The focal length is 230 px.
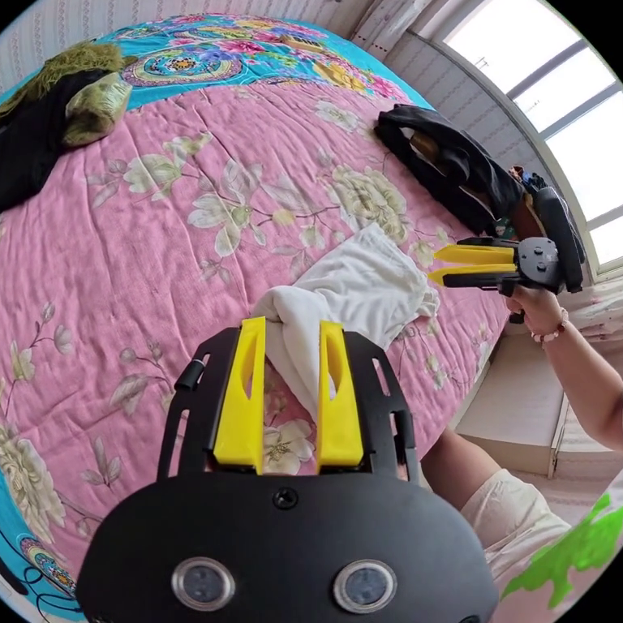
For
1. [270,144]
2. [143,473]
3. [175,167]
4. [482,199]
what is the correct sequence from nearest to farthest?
[143,473], [175,167], [270,144], [482,199]

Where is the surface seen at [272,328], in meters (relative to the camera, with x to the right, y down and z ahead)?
(-0.044, 0.018, 0.251)

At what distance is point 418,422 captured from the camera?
1.120 ft

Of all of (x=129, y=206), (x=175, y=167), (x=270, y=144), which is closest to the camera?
(x=129, y=206)

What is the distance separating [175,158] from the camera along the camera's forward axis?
0.273 metres

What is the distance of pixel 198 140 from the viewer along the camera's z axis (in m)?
0.295

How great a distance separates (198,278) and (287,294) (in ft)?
0.377

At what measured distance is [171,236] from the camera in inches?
9.82

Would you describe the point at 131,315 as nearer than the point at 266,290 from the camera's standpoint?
Yes

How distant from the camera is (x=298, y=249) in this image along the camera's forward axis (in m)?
0.326

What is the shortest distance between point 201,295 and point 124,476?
24.1 cm

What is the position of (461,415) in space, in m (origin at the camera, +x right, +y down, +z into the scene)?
(1.086, 0.723, 1.324)

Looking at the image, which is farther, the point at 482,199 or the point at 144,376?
the point at 482,199

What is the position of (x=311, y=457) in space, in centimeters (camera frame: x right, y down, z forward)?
(0.2, 18.1, 25.0)

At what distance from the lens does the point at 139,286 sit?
0.220 meters

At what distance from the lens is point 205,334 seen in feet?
0.797

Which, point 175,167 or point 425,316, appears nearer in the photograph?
point 175,167

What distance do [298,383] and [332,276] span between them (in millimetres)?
162

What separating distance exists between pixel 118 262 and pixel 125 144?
0.803ft

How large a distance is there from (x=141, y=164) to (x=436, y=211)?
24.99 inches

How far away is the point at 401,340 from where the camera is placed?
359 millimetres

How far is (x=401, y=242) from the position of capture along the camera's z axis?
0.417m

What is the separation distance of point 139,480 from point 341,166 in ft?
1.965
